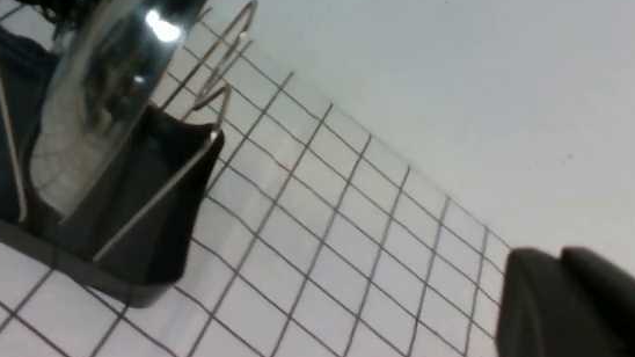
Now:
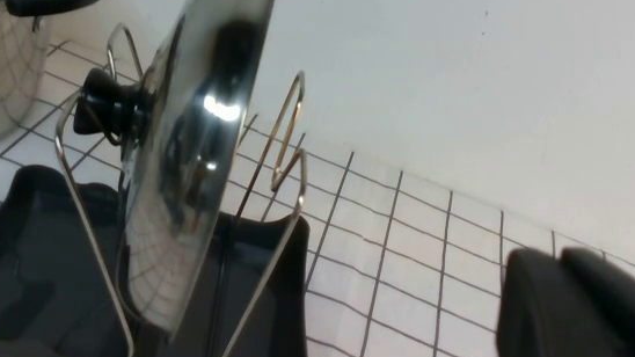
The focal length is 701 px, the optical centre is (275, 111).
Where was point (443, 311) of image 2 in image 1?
[325, 245]
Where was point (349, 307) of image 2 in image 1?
[241, 221]
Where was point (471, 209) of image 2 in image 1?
[382, 157]
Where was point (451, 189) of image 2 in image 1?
[371, 134]
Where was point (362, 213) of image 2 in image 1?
[281, 135]
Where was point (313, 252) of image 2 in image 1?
[223, 161]
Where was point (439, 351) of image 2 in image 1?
[310, 281]
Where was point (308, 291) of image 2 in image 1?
[208, 197]
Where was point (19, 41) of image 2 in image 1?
out of view
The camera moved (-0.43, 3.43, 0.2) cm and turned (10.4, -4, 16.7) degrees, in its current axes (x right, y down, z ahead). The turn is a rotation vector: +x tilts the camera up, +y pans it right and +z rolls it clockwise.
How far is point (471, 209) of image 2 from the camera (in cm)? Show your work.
In image 1: (382, 157)
Lens distortion: small
Corrected for the turn = (382, 157) rotated by (-10.4, 4, -16.7) degrees = (463, 246)
Shift in y = 246 - 209 = 37 px
Pixels from centre = 246 - 111 = 135 px
Depth = (focal length * move down - pixels from centre * move ahead) / shift = (701 * 3.43 - 135 * 0.2) / 37 = (2404.43 - 27) / 37 = 2377.43 / 37 = 64.3 cm
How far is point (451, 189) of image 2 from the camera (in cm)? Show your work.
In image 1: (371, 134)
Lens distortion: small
Corrected for the turn = (371, 134) rotated by (-10.4, 4, -16.7) degrees = (445, 226)
Shift in y = 226 - 189 = 37 px
Pixels from centre = 226 - 111 = 115 px
Depth = (focal length * move down - pixels from centre * move ahead) / shift = (701 * 3.43 - 115 * 0.2) / 37 = (2404.43 - 23) / 37 = 2381.43 / 37 = 64.4 cm
